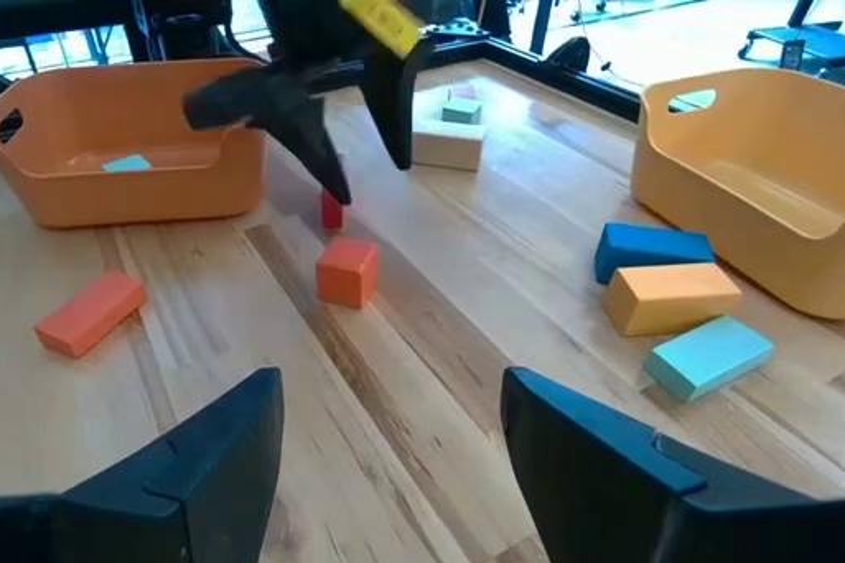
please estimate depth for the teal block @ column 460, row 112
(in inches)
19.3 inches, roughly.
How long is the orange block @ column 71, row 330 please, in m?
Roughly 0.062 metres at its longest.
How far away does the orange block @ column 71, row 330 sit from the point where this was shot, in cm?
I'd say 30.4 centimetres.
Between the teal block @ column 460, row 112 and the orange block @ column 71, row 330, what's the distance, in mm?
I get 371 millimetres.
